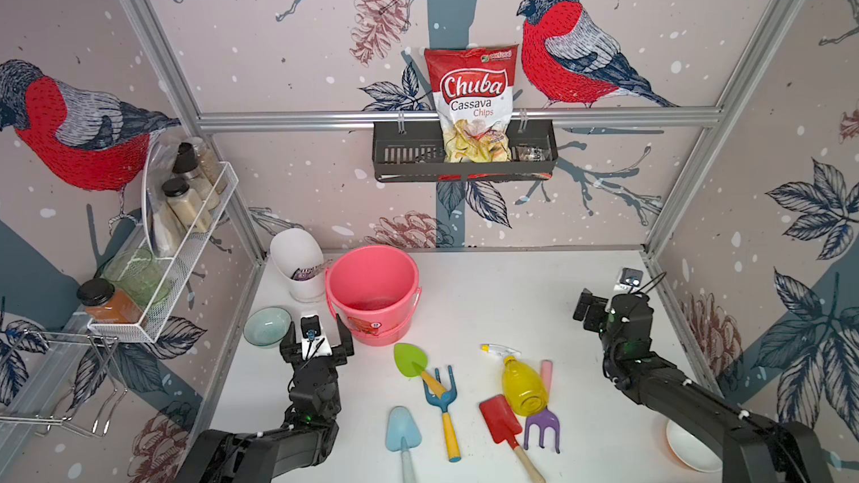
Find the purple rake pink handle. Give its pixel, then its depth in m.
(545, 421), 0.891 m
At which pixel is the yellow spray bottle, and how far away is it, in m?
(525, 393), 0.851 m
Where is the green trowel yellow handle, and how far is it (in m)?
(411, 361), 1.000 m
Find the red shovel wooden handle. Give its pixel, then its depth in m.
(503, 427), 0.892 m
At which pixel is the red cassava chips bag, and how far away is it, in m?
(472, 86), 0.813 m
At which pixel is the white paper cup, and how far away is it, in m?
(297, 254), 1.050 m
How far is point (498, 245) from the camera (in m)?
1.27
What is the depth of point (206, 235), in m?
0.82
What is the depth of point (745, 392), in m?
0.92
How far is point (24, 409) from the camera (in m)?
0.54
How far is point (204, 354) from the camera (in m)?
1.01
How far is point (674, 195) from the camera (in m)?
1.14
